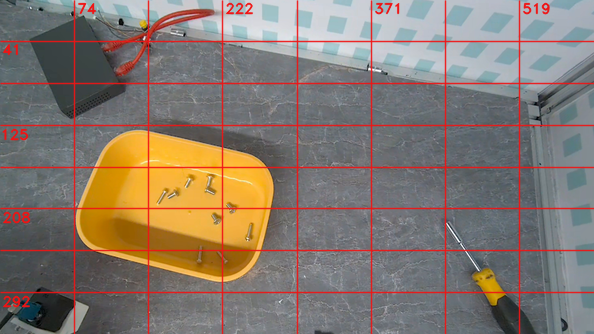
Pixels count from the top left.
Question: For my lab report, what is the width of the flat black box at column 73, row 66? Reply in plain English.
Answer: Around 10.2 cm, I'd say.

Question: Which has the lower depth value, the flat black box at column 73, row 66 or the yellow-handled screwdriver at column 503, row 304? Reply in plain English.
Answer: The yellow-handled screwdriver is the nearer one.

